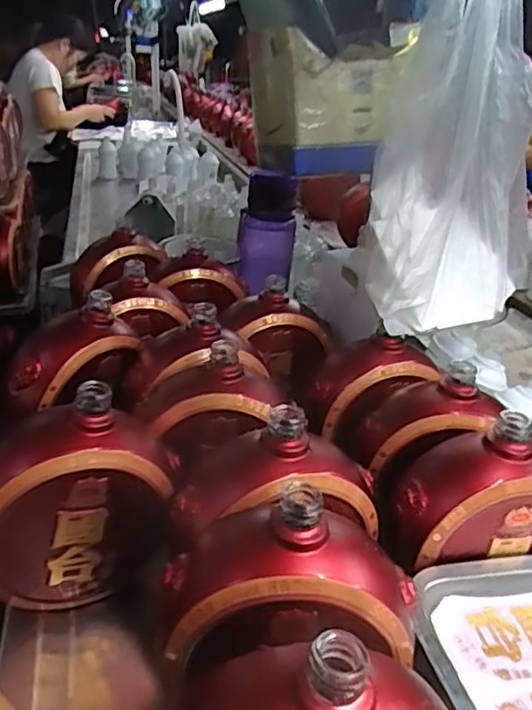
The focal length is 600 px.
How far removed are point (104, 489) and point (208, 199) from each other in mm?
891

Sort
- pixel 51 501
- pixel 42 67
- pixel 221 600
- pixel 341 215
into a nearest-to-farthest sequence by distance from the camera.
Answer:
pixel 221 600 → pixel 51 501 → pixel 341 215 → pixel 42 67

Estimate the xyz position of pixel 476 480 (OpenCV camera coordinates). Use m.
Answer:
(0.137, 0.081, 0.407)

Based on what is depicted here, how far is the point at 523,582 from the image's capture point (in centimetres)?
41.3

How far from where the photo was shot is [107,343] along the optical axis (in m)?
0.52

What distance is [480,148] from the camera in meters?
0.48

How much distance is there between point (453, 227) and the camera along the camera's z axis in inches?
19.73

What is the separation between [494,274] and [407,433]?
19.7 cm

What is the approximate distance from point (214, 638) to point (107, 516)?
0.390 ft

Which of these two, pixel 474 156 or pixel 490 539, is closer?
pixel 490 539

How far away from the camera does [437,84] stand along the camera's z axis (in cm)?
48.9

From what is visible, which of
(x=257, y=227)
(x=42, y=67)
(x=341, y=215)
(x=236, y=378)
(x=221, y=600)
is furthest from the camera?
(x=42, y=67)

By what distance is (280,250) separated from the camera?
82.1cm

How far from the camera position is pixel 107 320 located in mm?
521

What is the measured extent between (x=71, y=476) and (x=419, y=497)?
223 millimetres

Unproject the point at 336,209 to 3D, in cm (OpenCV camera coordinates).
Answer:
(14.2, -29.6, 121.2)

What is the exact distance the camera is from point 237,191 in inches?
46.91

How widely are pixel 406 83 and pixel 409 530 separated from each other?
0.37 metres

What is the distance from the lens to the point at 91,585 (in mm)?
416

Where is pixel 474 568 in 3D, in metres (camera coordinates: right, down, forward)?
(0.135, 0.138, 0.410)

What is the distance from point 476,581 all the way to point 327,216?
948 millimetres

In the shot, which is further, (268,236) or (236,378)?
(268,236)

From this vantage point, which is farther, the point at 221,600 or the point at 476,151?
the point at 476,151
